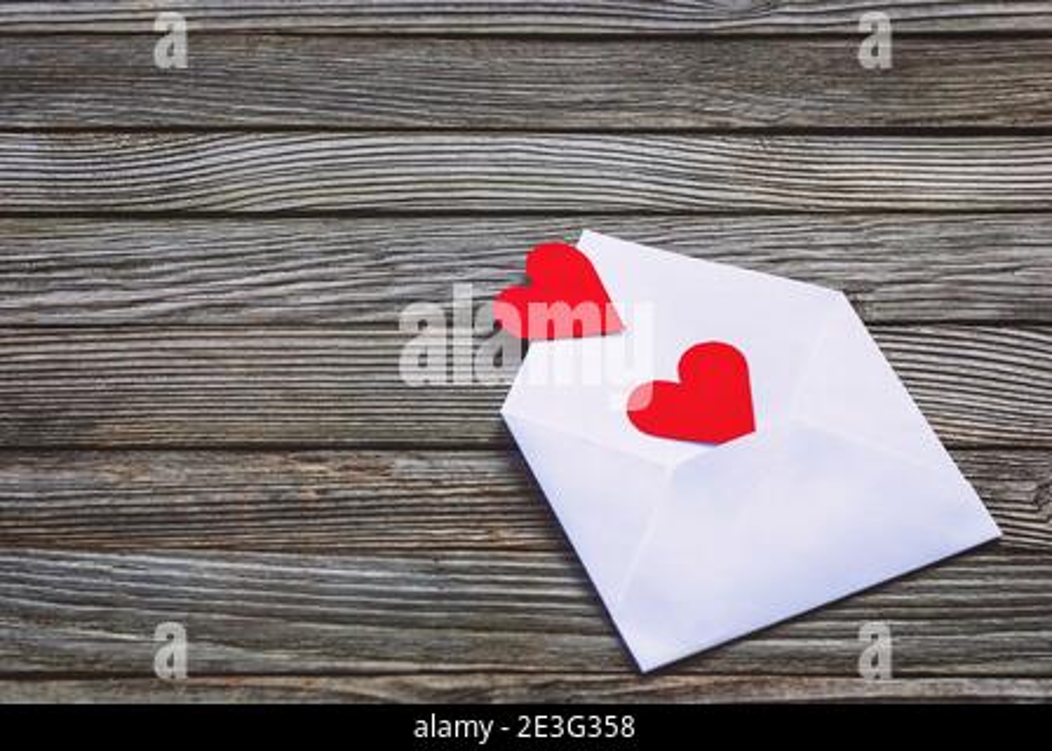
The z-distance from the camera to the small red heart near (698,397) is 66.3 cm.
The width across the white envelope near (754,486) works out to 17.2 cm.
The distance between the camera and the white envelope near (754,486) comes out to 65.2 cm.
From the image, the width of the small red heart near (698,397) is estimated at 5.1 cm.
